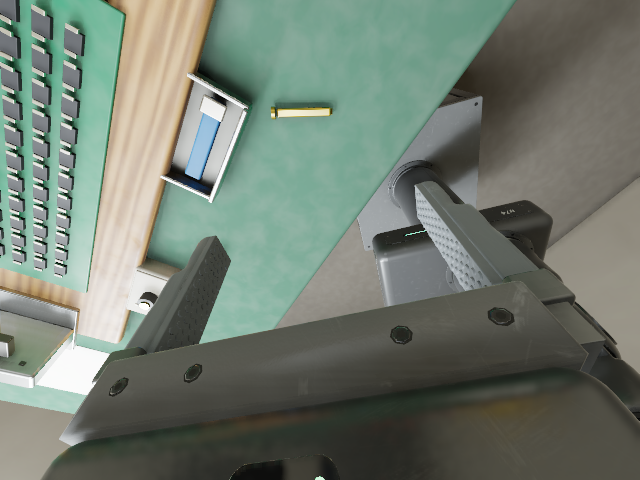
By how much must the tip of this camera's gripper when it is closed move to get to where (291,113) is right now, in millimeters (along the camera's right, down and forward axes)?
(-45, -203, 304)

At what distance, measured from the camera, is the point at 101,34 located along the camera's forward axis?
367mm

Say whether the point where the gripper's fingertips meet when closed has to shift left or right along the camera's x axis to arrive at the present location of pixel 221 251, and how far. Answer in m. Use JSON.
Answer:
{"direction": "left", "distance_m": 0.054}

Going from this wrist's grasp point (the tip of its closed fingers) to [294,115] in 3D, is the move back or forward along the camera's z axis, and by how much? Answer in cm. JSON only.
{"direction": "forward", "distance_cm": 30.6}

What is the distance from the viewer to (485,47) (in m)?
1.036

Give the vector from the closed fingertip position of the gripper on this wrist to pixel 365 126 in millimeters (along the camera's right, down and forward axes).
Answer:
(83, -192, 331)

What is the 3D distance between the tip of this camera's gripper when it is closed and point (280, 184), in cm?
40.9

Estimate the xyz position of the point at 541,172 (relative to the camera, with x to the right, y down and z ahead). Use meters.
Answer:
(1.065, -0.324, 1.321)

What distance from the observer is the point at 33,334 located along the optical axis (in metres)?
0.644

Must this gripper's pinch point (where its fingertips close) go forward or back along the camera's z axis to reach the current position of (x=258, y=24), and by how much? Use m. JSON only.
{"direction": "forward", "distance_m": 0.248}

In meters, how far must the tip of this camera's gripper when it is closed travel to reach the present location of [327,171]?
0.396

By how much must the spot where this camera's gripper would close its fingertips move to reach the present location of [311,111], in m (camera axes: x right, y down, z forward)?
(-0.012, -0.206, 0.303)

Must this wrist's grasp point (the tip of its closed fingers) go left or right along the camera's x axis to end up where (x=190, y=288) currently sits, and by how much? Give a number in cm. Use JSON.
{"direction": "left", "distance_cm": 5.5}

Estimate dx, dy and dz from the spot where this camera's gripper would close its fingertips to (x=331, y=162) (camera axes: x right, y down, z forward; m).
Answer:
(0.024, -0.139, 0.366)

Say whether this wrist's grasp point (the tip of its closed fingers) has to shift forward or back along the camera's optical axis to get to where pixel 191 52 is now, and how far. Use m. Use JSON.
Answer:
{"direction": "forward", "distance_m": 0.233}

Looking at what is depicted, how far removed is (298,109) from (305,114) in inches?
0.54

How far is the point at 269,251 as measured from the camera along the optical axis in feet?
2.087

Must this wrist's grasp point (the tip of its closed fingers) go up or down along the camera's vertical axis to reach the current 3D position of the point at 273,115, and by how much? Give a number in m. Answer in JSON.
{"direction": "up", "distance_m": 0.197}

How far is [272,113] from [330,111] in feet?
0.315
